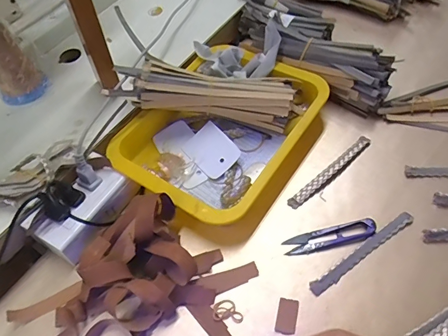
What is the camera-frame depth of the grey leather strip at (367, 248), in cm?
42.1
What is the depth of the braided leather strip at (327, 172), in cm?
48.6
